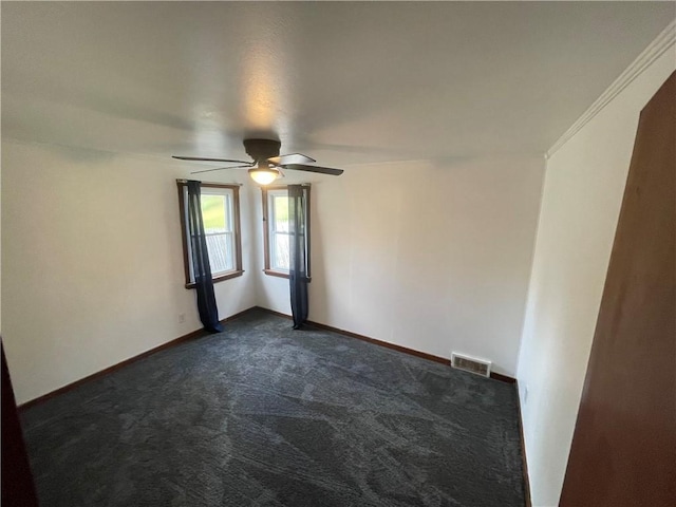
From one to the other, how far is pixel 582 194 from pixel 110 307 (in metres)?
3.89

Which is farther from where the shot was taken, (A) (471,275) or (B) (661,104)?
(A) (471,275)

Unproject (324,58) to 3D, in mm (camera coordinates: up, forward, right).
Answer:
(609, 898, -41)

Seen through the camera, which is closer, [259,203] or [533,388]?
[533,388]

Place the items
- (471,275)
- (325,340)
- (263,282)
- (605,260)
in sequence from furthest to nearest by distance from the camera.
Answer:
(263,282)
(325,340)
(471,275)
(605,260)

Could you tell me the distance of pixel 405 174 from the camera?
308 cm

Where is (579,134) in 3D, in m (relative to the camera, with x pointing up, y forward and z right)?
(0.63, 1.53, 1.28)

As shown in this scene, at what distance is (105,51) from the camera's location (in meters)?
0.87

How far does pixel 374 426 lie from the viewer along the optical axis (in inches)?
89.8

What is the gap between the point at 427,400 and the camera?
2572 millimetres

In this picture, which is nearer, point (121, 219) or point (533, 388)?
point (533, 388)

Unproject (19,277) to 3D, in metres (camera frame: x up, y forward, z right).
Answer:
(-0.19, 2.31, -2.56)

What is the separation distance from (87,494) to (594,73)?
3.23m

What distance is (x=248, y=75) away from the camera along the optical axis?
3.32ft

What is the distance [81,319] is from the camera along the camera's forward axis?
272cm

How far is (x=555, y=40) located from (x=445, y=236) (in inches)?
89.6

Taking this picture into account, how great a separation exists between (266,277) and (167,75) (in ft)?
11.9

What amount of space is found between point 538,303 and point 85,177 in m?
3.98

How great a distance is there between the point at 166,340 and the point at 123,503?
6.45ft

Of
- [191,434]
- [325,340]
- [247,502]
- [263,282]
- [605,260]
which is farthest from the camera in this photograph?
[263,282]

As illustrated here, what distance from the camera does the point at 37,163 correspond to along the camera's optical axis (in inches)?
91.7

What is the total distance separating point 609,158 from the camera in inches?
42.7

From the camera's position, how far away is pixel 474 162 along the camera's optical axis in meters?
2.71
